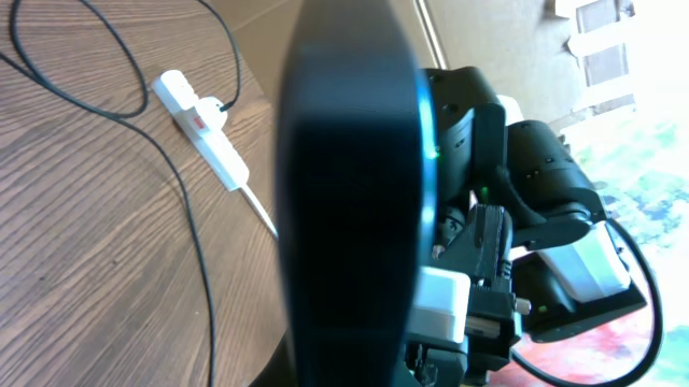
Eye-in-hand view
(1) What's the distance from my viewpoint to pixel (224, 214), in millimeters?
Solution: 546 mm
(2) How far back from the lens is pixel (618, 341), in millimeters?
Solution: 1334 mm
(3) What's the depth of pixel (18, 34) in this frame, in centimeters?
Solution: 34.6 cm
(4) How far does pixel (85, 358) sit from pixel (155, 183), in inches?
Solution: 8.4 in
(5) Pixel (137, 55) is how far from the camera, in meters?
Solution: 0.495 m
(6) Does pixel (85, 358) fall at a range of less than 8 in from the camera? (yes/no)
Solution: No
